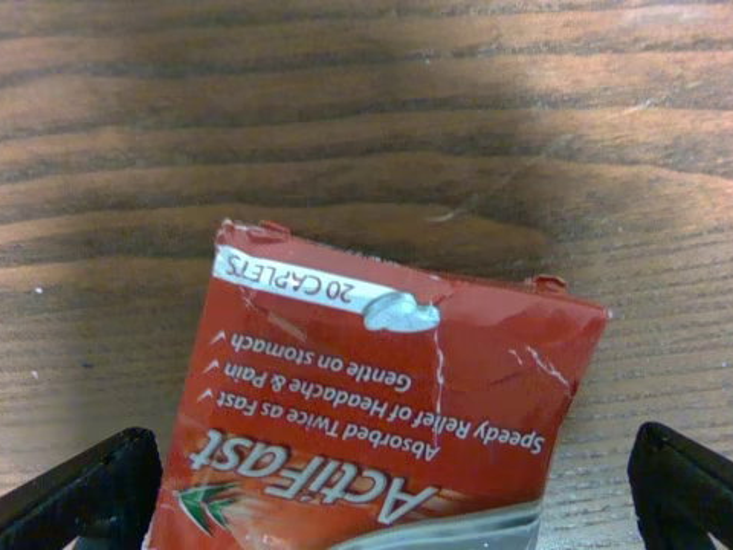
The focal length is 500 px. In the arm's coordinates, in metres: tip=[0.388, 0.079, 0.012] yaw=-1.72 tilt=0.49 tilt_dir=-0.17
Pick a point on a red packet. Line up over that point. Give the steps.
Red packet: pixel (385, 375)
Where the gripper would land: (379, 451)
Gap right in the picture ≈ 0.001 m
Gap up in the picture ≈ 0.017 m
Picture right, in the arm's axes = (cos(yaw), sin(yaw)) = (cos(-1.72), sin(-1.72)) = (-0.149, -0.989)
Picture up, in the arm's axes = (-sin(yaw), cos(yaw)) = (0.989, -0.149)
Move = gap right · picture right + gap up · picture up = 0.001 · (-0.149, -0.989) + 0.017 · (0.989, -0.149) = (0.017, -0.004) m
Goal = tip + move = (0.388, 0.079) + (0.017, -0.004) = (0.405, 0.075) m
Length of the move = √(0.017² + (-0.004)²) = 0.017 m
Lined up to begin with (within 0.02 m)? 0.017 < 0.02, so yes
